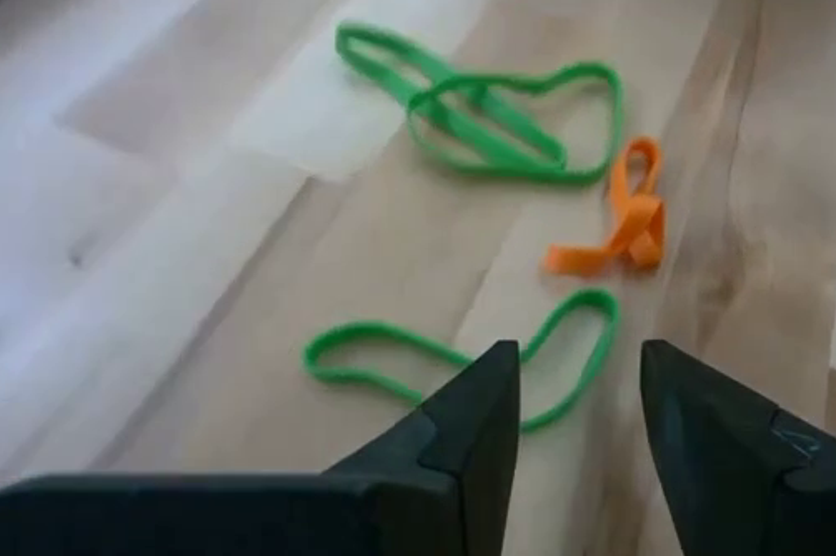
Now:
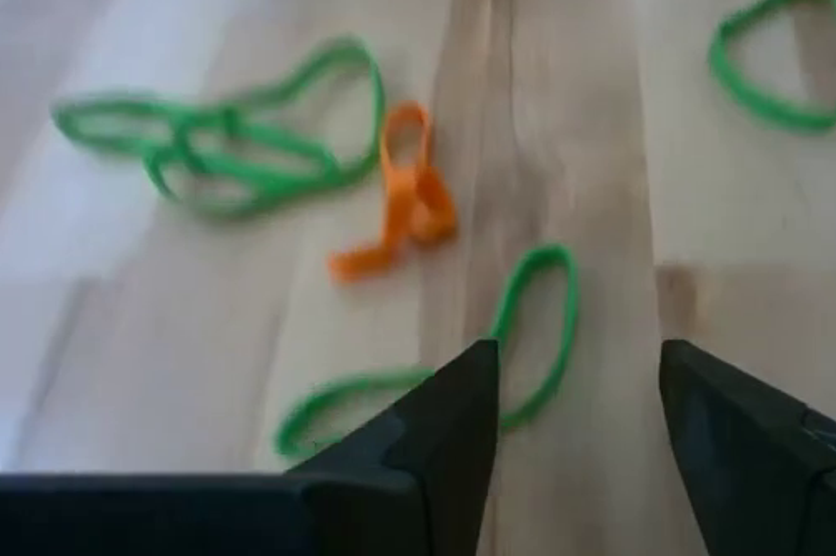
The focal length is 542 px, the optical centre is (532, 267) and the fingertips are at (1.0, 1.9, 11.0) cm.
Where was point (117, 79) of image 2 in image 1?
[385, 19]
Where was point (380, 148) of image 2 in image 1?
[613, 168]
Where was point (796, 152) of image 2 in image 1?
out of view
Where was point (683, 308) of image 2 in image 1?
out of view
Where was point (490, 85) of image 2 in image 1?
[712, 152]
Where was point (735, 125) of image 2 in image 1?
out of view
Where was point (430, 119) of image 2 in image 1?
[655, 158]
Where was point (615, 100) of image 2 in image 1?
[822, 209]
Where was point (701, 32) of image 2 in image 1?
out of view
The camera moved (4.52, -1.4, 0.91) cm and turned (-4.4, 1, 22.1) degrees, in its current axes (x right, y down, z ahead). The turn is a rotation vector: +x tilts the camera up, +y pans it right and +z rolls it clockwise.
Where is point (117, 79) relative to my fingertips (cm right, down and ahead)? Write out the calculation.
Same point in image 1: (385, 19)
Lens distortion: small
Corrected for the turn = (385, 19) rotated by (4.4, -1, -22.1) degrees = (276, 46)
Disparity in x = 276 − 117 = 159 px
Pixels from centre = 276 − 532 = -256 px
Depth = (focal length × move right − pixels from centre × move ahead) / disparity = (542 × 4.52 − (-256) × 0.91) / 159 = (2449.84 − (-232.96)) / 159 = 2682.8 / 159 = 16.9 cm
Right of the camera ≈ -13.2 cm
Down from the camera ≈ -6.0 cm
From the fingertips = (right, down, depth) − fingertips = (-13.2, -6.0, 16.9) − (1.0, 1.9, 11.0) = (-14.2, -7.9, 5.9) cm
Would closing now pinch that exact spot? no
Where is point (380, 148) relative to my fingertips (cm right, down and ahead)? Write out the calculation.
Same point in image 1: (613, 168)
Lens distortion: small
Corrected for the turn = (613, 168) rotated by (4.4, -1, -22.1) degrees = (553, 104)
Disparity in x = 553 − 380 = 173 px
Pixels from centre = 553 − 532 = 21 px
Depth = (focal length × move right − pixels from centre × move ahead) / disparity = (542 × 4.52 − 21 × 0.91) / 173 = (2449.84 − 19.11) / 173 = 2430.73 / 173 = 14.1 cm
Right of the camera = (x − centre x) × depth / focal length = (380 − 532) × 14.1 / 542 = -4.0 cm
Down from the camera = (y − centre y) × depth / focal length = (148 − 267) × 14.1 / 542 = -3.1 cm
From the fingertips = (right, down, depth) − fingertips = (-4.0, -3.1, 14.1) − (1.0, 1.9, 11.0) = (-5.0, -5.0, 3.1) cm
Would closing now pinch that exact spot? no
